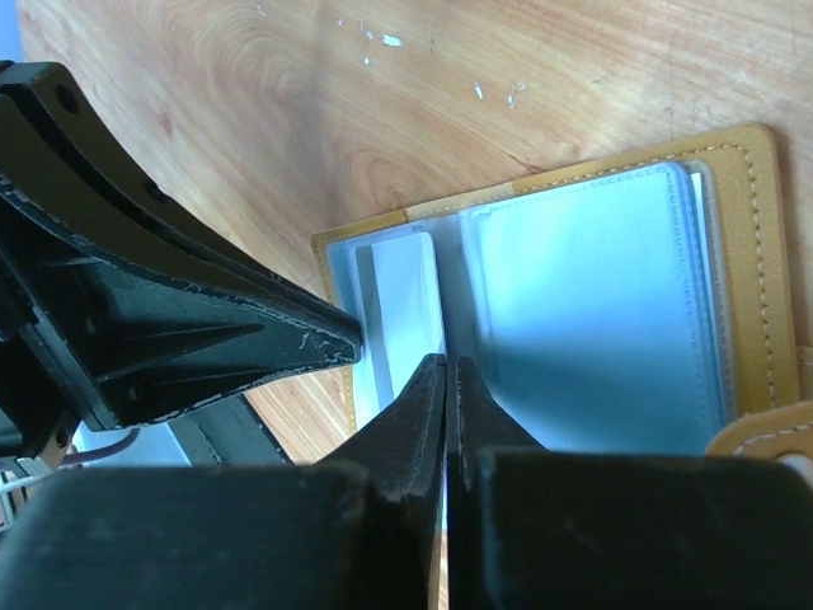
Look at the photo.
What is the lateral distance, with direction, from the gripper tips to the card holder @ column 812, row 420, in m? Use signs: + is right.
+0.063

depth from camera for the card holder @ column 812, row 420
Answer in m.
0.084

